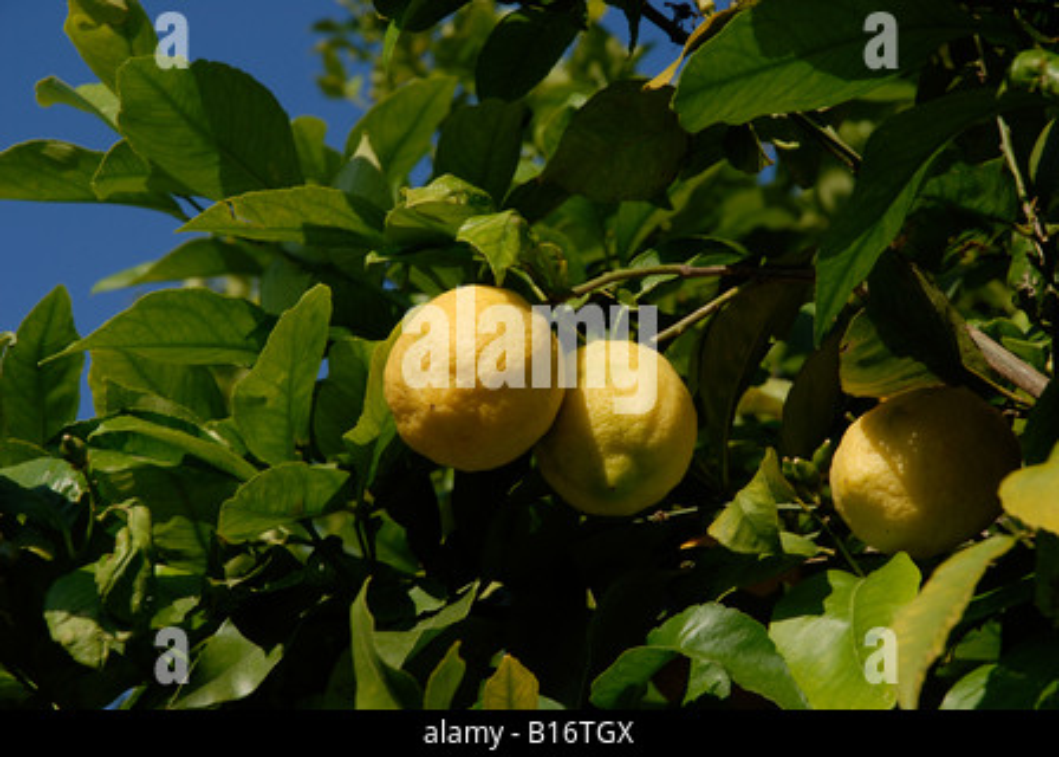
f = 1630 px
Not the length, the width: how wide is the thin twig located at (689, 275), in mm? Format: JSON
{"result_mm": 5}
Would a 40 mm slot accommodate the ripe lemon located at (923, 471) widthwise? Format: JSON
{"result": false}
The green leaf located at (889, 192) or the thin twig located at (689, 275), farther from camera? Format: JSON
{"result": "thin twig"}
